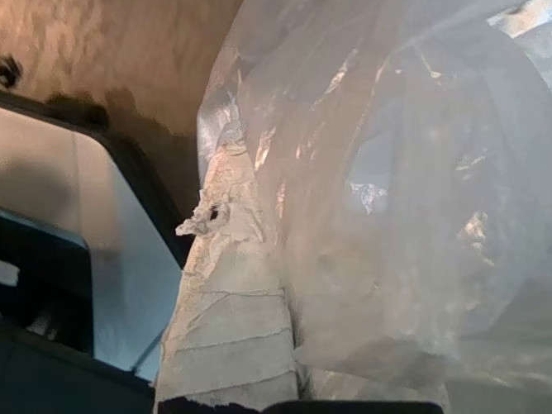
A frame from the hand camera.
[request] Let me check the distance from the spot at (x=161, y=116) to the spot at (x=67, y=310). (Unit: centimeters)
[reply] 31.0 cm
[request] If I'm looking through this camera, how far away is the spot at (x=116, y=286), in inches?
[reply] 19.2 in
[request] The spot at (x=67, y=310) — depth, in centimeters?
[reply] 50.6 cm
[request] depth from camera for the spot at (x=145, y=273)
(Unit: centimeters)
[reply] 48.8 cm
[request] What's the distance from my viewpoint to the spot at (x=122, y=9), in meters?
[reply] 0.697 m
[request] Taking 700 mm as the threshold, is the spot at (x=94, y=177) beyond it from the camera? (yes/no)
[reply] No
